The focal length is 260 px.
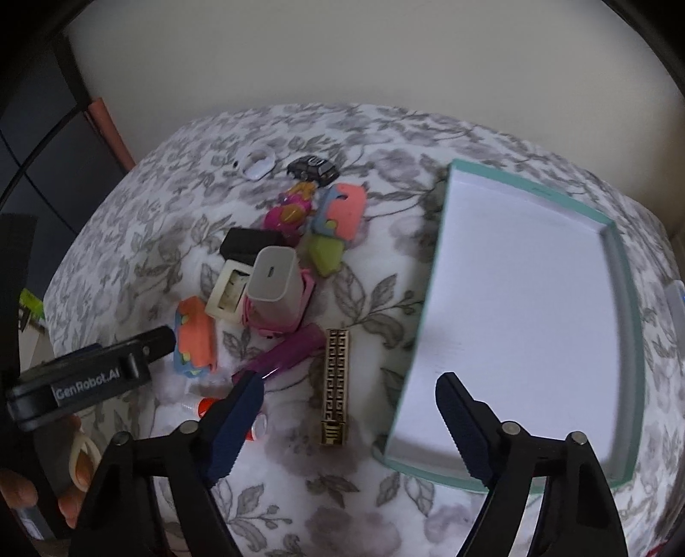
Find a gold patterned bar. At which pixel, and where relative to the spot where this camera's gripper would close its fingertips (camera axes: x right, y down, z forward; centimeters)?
[336,386], offset (-0.8, 1.8, 3.5)

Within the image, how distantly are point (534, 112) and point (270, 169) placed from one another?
1.462 feet

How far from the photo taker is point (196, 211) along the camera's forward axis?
30.3 centimetres

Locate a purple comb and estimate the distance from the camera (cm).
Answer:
(283, 356), 18.8 cm

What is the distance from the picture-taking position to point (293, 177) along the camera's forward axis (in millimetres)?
298

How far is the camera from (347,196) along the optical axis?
24.6 centimetres

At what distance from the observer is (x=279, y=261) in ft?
0.551

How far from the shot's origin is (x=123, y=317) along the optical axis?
239 millimetres

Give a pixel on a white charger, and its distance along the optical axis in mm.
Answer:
(274,283), 160 mm

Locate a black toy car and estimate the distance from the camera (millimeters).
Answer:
(315, 168), 267 millimeters

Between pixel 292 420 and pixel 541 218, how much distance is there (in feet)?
1.042

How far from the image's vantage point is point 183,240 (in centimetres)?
28.0

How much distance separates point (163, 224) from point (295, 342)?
296 millimetres

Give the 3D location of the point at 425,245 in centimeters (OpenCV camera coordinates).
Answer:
(7.1, -5.1, 22.9)

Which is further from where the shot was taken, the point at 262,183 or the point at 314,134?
the point at 314,134

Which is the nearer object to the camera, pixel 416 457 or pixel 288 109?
pixel 416 457

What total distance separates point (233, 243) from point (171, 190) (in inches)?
11.47

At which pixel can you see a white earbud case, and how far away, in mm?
(257, 165), 316 mm

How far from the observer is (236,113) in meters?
0.489

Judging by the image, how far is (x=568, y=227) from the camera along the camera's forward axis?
21.7 cm

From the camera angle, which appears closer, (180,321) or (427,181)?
(180,321)

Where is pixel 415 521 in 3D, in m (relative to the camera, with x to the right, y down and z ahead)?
(0.047, 0.150, 0.129)

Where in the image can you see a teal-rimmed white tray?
[437,274]
